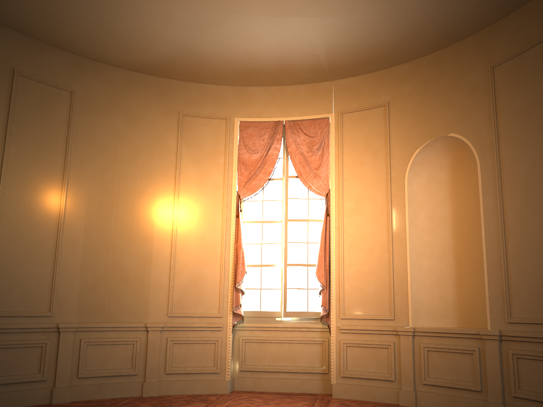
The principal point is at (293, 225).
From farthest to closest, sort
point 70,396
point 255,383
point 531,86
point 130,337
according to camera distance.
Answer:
point 255,383
point 130,337
point 70,396
point 531,86

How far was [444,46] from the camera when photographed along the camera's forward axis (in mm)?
5758

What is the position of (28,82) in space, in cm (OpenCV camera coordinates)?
(-313, -169, 557)

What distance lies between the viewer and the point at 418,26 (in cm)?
535

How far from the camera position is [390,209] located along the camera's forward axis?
5.91 metres

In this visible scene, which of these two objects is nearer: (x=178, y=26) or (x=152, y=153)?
(x=178, y=26)

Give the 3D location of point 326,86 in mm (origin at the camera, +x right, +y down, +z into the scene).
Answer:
(468, -1958, 6640)

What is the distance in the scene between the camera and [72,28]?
17.9ft

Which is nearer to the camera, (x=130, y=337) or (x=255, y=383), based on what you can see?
(x=130, y=337)

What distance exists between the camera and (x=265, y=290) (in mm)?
6501

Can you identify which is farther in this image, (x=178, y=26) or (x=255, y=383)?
(x=255, y=383)

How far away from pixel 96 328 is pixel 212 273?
5.14ft

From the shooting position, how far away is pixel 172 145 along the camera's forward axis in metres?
6.48

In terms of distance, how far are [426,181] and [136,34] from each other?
3.96m

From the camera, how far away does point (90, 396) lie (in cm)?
554

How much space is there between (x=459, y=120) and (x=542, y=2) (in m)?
1.39

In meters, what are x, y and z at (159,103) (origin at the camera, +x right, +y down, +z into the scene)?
(-1.85, -1.69, 6.51)

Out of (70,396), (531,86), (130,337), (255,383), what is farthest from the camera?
(255,383)

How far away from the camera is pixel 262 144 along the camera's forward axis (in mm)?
6669

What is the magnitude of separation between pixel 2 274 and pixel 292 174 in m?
3.73

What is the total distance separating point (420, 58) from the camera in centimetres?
600

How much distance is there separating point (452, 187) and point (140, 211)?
402 cm

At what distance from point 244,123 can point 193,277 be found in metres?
2.29
